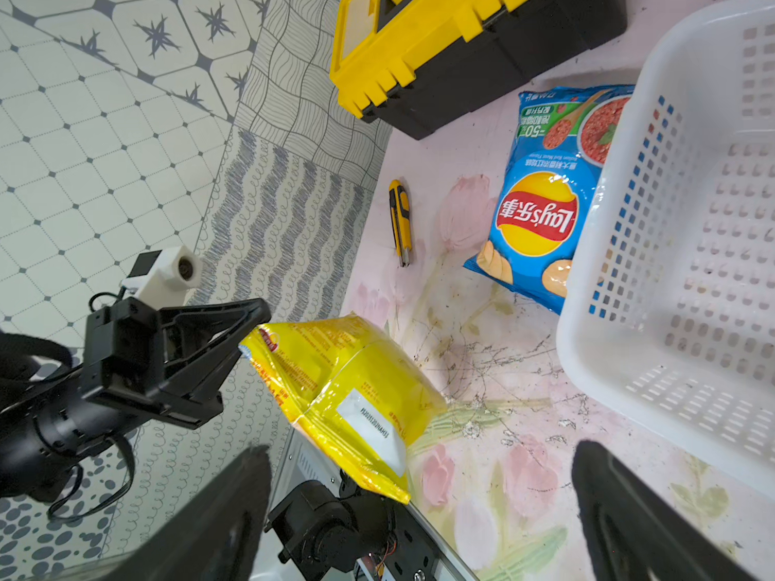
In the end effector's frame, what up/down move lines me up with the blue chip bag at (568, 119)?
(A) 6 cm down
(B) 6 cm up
(B) 6 cm up

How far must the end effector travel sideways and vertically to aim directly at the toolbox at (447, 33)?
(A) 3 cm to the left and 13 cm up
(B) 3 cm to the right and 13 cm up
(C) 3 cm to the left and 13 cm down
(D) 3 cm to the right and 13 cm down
(B) 3 cm to the right and 13 cm up

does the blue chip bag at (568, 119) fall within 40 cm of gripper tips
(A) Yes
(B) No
(A) Yes

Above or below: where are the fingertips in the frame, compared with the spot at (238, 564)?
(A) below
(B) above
(B) above

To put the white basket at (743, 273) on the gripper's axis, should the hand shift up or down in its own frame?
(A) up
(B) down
(B) down

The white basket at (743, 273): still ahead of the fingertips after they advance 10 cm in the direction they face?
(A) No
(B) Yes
(B) Yes

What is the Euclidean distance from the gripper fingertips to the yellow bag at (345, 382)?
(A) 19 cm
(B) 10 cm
(A) 19 cm

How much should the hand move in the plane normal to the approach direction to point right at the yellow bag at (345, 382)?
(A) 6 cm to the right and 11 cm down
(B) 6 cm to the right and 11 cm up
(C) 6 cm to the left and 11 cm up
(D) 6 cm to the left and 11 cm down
(D) 6 cm to the left and 11 cm down

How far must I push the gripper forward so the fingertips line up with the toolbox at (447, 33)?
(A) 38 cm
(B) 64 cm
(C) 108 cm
(A) 38 cm

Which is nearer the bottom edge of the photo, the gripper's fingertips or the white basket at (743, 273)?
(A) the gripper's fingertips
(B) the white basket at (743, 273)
(A) the gripper's fingertips

